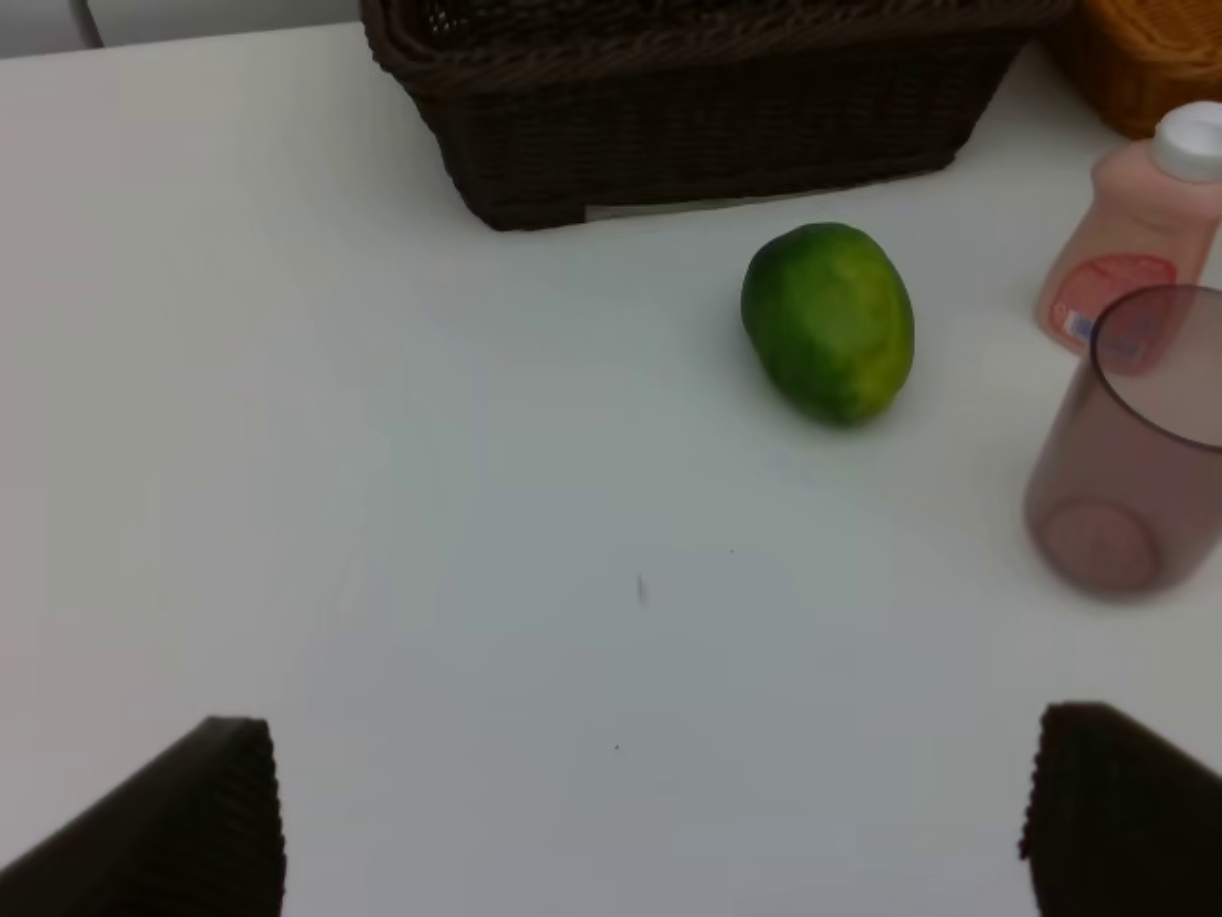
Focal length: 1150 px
(1) How wide does the hand have to open to take the green fruit at (829, 321) (mm)? A rough figure will do. Just the number.
Solution: 62
(2) From this vantage point, how far off is the green fruit at (829, 321) (mm)? A rough figure will do. Just the number.
Solution: 439
